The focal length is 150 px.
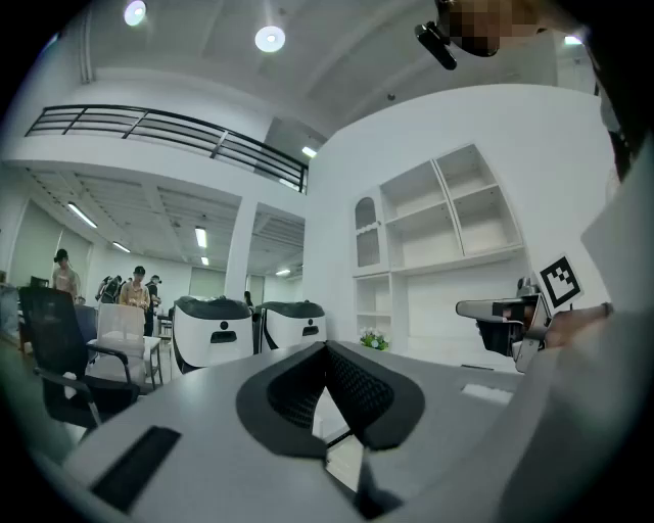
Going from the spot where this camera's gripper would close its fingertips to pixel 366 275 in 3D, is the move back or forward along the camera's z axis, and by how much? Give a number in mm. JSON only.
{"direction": "forward", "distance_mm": 895}

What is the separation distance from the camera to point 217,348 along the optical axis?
75.7 cm

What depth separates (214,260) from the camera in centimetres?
490.6

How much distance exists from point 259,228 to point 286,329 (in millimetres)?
2328

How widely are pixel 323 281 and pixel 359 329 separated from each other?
0.85 m

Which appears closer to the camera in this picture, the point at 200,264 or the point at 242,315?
the point at 242,315

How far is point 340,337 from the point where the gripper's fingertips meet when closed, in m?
1.48

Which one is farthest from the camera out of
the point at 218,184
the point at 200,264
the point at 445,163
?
the point at 200,264

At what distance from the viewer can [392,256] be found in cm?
93.6

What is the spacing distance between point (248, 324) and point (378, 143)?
6.929 ft

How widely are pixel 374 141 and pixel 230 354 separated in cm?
237.7

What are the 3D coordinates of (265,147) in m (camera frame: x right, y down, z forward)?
(-1.104, -2.094, 2.347)

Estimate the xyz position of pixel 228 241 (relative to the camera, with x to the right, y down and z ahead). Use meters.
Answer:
(-2.574, -0.533, 3.691)

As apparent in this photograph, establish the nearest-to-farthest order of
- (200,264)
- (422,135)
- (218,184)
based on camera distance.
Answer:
(422,135), (218,184), (200,264)

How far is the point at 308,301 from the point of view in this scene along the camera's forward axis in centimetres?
133.3

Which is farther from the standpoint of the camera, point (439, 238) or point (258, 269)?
point (258, 269)

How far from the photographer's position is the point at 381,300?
45.53 inches

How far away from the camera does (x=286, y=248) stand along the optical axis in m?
4.34

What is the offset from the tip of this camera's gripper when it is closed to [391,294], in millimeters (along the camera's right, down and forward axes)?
(382, 142, 748)

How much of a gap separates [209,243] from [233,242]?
3.00 m

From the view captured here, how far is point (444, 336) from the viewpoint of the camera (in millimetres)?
753

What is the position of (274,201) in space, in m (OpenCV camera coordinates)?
(-0.745, -0.875, 2.107)

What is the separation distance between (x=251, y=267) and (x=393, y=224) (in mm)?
5944

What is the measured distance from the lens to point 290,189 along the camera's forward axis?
233.1 centimetres

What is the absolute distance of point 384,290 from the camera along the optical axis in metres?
1.15

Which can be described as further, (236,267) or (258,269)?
(258,269)

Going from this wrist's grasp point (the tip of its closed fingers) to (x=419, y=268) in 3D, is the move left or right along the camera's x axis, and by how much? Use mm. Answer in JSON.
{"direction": "right", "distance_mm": 512}
